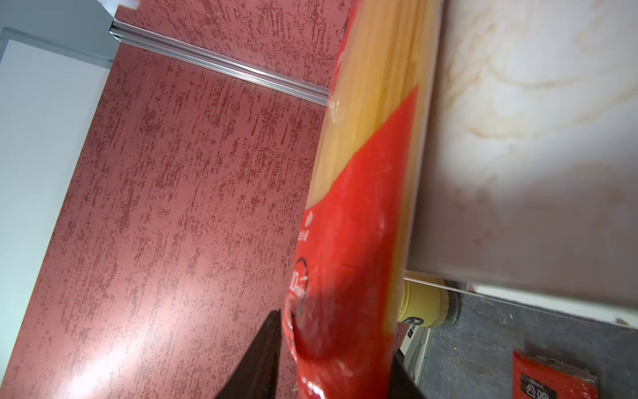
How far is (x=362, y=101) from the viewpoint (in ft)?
0.234

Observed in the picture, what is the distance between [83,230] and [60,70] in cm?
40.4

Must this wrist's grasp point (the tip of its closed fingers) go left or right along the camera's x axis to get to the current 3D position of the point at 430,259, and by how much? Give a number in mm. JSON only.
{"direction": "right", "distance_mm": 34}

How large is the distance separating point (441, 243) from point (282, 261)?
1.957 feet

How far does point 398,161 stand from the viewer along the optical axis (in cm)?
6.4

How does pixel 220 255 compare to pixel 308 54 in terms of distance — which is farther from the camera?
pixel 220 255

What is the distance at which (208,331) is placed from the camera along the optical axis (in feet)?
1.916

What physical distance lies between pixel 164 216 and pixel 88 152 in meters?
0.249

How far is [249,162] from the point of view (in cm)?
63.3

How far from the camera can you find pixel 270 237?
0.622 metres

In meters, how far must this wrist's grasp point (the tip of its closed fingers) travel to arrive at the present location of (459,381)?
0.498

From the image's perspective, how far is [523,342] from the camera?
0.329 m

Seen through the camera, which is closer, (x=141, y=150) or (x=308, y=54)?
(x=308, y=54)

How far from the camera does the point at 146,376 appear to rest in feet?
1.831

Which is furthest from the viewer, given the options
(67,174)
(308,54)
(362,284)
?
(67,174)

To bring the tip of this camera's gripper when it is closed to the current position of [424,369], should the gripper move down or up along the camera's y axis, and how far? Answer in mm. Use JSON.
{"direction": "down", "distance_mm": 318}

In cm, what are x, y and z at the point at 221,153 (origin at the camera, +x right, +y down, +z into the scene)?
(-26.0, -10.6, 62.5)

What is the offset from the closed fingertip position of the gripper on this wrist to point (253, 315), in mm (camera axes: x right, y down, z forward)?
(-164, 255, 506)

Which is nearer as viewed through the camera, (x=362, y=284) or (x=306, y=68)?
(x=362, y=284)

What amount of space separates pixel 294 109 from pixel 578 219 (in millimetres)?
678

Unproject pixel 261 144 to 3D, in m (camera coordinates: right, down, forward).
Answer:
(-0.155, -0.130, 0.641)

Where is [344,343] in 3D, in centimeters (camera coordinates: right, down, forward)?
(0.8, 3.7, 6.0)

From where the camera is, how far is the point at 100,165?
0.583 meters

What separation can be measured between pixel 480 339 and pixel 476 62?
1.614 feet

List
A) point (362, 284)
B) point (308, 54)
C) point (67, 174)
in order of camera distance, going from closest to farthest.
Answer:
point (362, 284) → point (308, 54) → point (67, 174)

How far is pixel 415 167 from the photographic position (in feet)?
0.217

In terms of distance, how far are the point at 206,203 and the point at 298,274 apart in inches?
23.84
